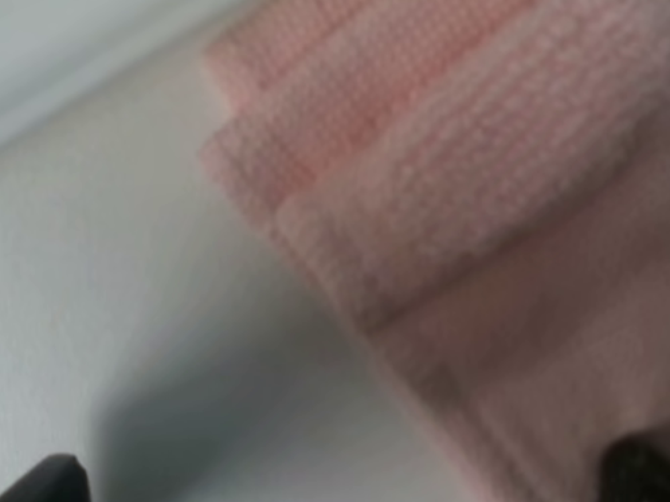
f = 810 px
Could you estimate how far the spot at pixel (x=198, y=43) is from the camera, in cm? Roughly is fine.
Maybe 11 cm.

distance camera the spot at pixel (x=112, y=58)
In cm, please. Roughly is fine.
Close to 11 cm.

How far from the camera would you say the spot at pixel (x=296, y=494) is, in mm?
It's about 125 mm away.

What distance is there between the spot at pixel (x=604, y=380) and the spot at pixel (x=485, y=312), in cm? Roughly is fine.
About 2 cm, straight-line.

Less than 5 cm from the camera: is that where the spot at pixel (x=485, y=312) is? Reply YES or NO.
NO

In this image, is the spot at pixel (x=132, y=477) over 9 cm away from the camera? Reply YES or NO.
YES

